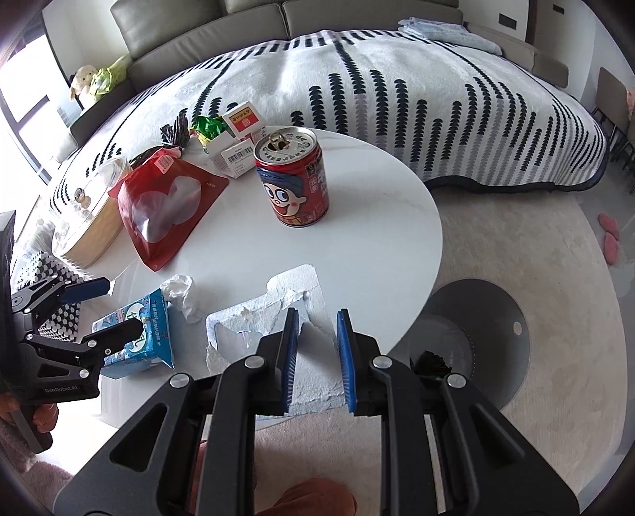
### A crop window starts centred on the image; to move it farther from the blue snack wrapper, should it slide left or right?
right

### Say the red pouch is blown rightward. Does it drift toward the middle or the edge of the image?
the middle

